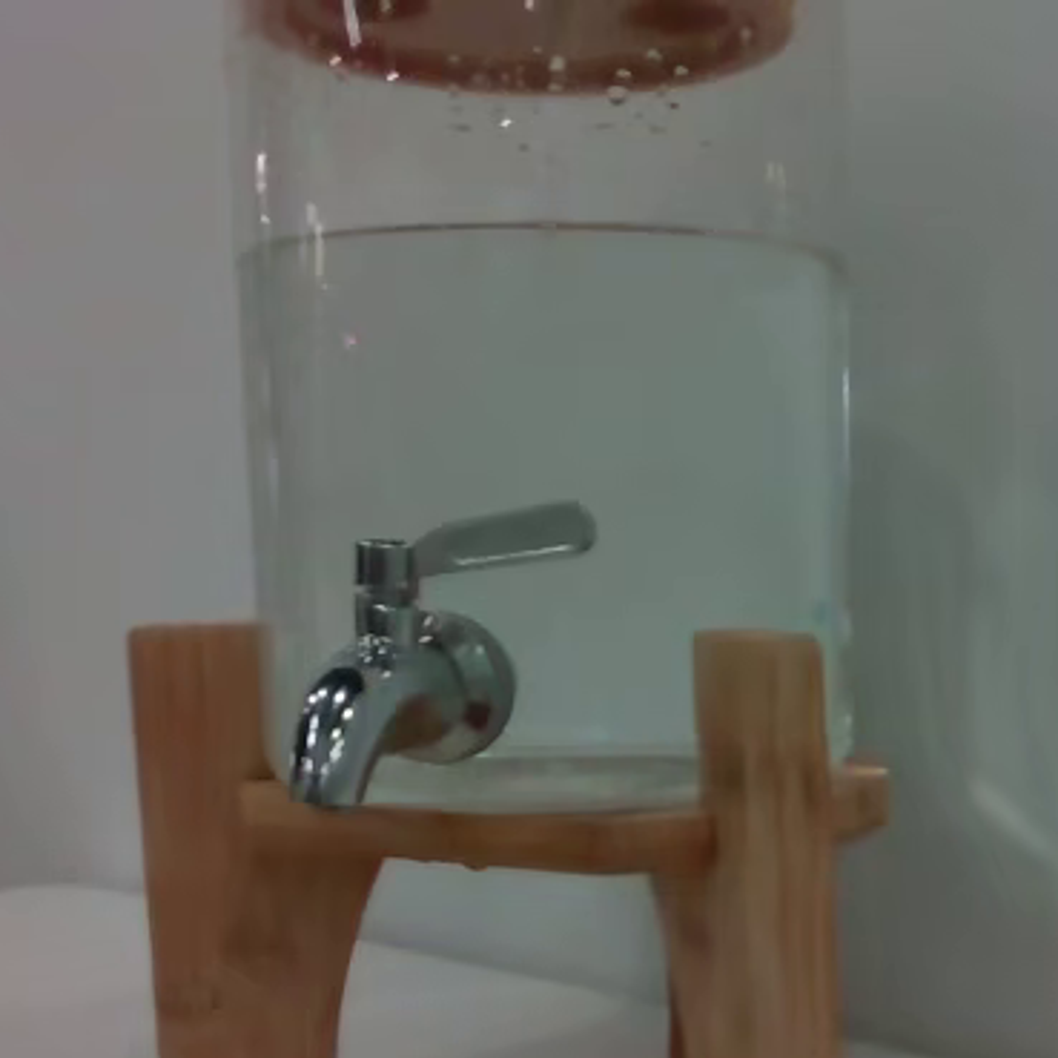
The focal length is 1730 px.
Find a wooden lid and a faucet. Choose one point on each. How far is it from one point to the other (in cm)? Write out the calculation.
Wooden lid: at (471, 44), depth ≈ 37.6 cm
Faucet: at (422, 686), depth ≈ 36.4 cm
Offset in the image plane ≈ 13.8 cm
Depth offset = 37.6 − 36.4 = 1.2 cm
Straight-line distance = √(offset in the image plane² + depth offset²) = √(13.8² + 1.2²) = 13.9 cm
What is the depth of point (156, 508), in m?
0.778
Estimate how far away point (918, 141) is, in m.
0.525
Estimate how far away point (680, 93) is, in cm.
39.1
